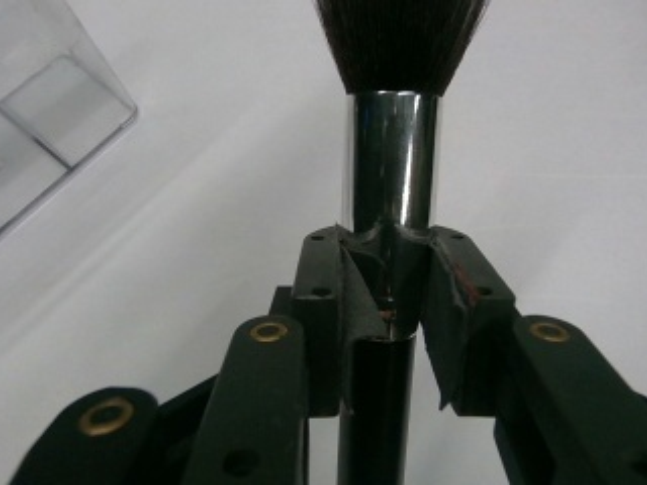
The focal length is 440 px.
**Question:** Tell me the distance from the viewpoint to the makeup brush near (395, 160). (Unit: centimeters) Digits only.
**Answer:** 8.8

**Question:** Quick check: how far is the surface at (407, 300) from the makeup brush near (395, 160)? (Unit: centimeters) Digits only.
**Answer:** 3.0

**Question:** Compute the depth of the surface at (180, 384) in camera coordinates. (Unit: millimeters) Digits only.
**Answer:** 173

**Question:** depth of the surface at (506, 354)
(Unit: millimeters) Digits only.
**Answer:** 73

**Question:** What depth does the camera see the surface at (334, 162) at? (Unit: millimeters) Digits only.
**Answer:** 205

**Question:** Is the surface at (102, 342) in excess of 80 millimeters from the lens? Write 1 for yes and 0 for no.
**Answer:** 1

